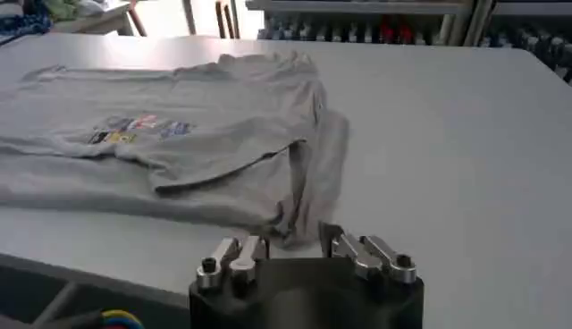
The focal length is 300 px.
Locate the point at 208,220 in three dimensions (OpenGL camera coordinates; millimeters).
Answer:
(-78, -48, -286)

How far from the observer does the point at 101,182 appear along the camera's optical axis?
0.330 metres

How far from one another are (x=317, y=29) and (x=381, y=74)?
102.8 centimetres

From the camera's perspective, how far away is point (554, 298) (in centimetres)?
22.0

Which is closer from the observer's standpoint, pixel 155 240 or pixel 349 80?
pixel 155 240

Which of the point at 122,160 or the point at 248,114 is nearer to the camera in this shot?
the point at 122,160

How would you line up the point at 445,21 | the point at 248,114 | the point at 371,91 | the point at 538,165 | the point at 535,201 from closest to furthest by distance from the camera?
the point at 535,201 < the point at 538,165 < the point at 248,114 < the point at 371,91 < the point at 445,21

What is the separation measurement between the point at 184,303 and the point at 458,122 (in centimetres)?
39.4

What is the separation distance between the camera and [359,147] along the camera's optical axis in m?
0.365

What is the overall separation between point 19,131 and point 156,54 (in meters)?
0.314

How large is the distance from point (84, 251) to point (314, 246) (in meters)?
0.206

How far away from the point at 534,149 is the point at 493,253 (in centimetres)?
18.4

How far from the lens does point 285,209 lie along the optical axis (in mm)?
283

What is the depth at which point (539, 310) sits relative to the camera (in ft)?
0.698

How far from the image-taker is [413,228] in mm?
272

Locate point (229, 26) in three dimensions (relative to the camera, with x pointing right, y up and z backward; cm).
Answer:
(-31.1, 74.4, -152.7)

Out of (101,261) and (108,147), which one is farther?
(108,147)

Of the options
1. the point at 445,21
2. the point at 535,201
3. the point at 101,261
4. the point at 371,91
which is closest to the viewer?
the point at 101,261

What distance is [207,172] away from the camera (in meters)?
0.330

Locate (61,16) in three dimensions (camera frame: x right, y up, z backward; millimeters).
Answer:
(-706, 475, -907)

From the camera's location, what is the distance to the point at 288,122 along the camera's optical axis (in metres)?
0.404

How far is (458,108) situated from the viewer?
0.426 meters

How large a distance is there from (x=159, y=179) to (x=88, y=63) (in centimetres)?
47.3
